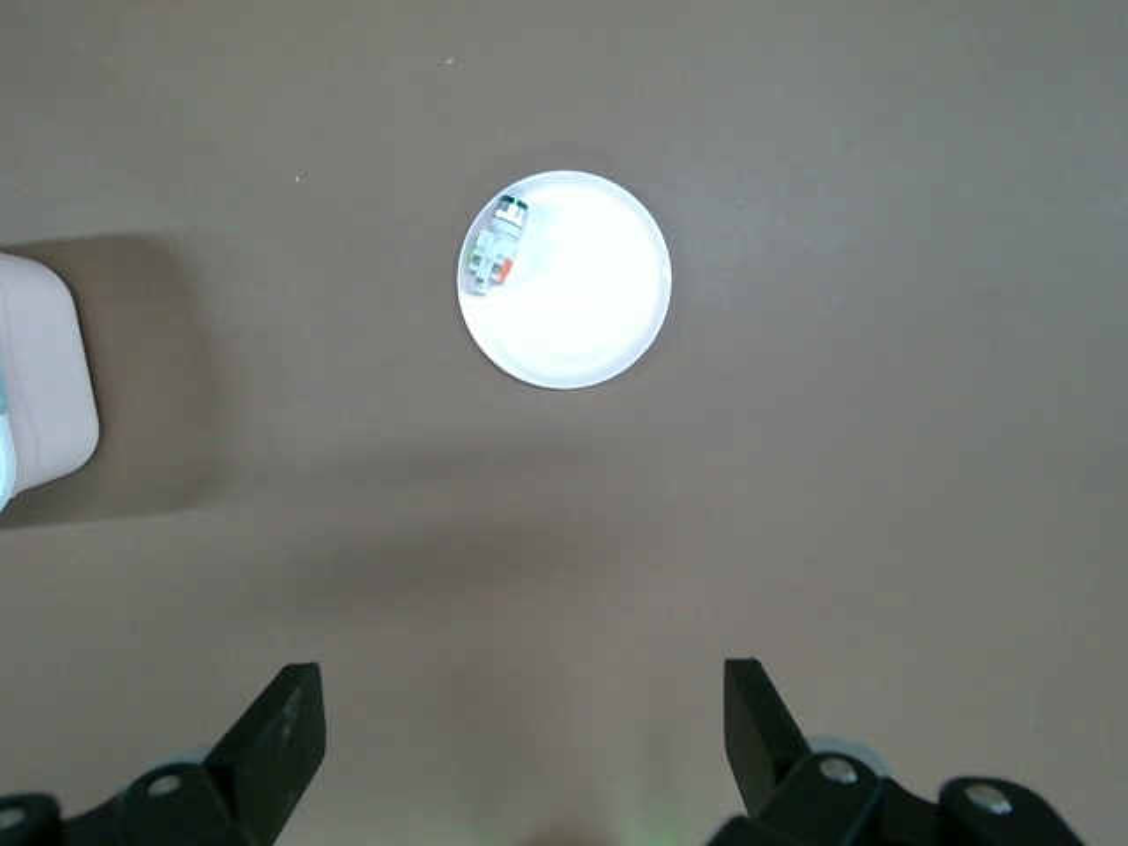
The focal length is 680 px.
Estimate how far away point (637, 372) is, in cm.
61.1
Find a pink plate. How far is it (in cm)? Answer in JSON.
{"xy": [589, 309], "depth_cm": 60.2}
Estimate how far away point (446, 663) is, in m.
0.655
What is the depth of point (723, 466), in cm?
62.1
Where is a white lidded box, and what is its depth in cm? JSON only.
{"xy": [34, 390], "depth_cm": 53.6}
